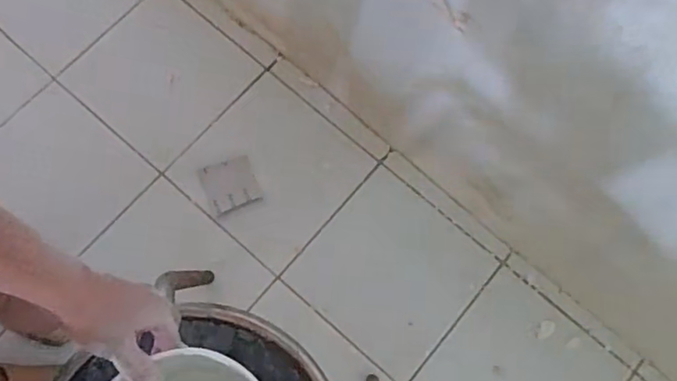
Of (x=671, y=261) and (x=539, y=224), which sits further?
(x=539, y=224)

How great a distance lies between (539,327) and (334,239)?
432 millimetres

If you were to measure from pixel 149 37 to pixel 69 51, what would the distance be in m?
0.174

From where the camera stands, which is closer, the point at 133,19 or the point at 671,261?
the point at 671,261

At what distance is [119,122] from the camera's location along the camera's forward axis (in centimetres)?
120.7

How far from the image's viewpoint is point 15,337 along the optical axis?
1.027 meters

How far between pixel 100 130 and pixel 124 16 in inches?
11.22

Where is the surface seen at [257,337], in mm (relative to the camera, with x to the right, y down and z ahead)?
(-88, 159, 635)

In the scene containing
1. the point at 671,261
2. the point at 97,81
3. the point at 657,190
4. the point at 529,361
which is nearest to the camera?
the point at 657,190

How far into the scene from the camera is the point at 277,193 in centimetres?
116.1

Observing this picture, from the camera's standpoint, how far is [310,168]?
1184mm

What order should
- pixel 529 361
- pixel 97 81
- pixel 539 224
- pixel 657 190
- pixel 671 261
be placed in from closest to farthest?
1. pixel 657 190
2. pixel 671 261
3. pixel 539 224
4. pixel 529 361
5. pixel 97 81

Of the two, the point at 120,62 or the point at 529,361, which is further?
the point at 120,62

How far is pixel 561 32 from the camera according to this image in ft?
2.080

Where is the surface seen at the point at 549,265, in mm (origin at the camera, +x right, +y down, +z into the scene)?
(401, 142, 1136)

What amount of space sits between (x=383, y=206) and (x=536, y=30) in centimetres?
58.0

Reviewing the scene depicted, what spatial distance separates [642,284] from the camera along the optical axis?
0.971m

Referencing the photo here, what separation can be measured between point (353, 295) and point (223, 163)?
364 mm

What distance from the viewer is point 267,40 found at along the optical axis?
49.36 inches

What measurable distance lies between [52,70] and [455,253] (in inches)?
36.48

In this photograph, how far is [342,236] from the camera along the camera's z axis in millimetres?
1163

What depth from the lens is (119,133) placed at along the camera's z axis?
3.917 ft

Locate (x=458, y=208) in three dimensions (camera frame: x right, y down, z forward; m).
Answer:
(0.239, 0.035, 1.183)
